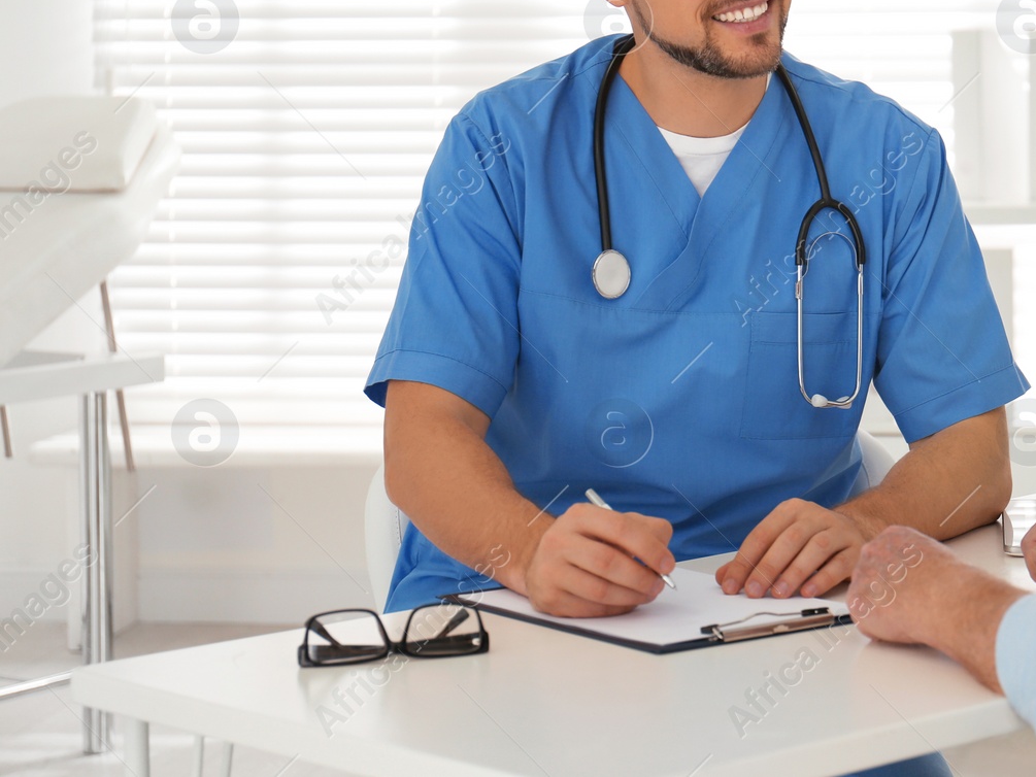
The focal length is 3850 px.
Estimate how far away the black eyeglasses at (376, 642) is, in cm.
349.2
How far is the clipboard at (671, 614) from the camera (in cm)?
355.5
